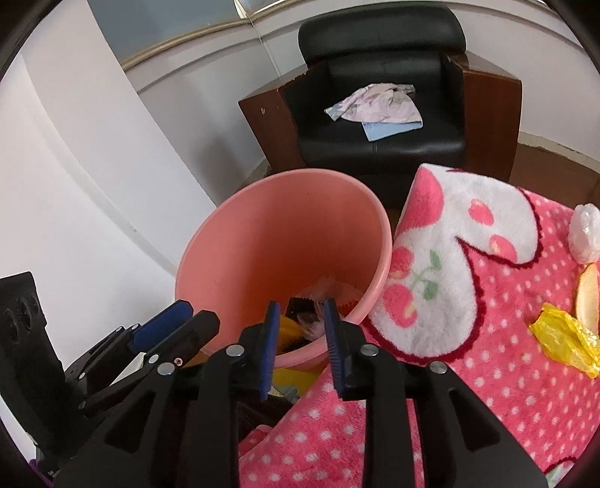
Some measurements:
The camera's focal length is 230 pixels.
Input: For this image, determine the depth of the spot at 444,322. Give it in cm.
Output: 14.5 cm.
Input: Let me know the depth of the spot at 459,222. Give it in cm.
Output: 18.6 cm.
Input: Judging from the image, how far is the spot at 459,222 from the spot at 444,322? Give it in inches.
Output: 4.0 in.
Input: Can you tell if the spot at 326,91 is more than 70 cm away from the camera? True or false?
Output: True.
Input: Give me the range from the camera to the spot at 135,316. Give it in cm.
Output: 73.5 cm.
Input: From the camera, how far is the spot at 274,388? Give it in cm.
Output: 35.0 cm.
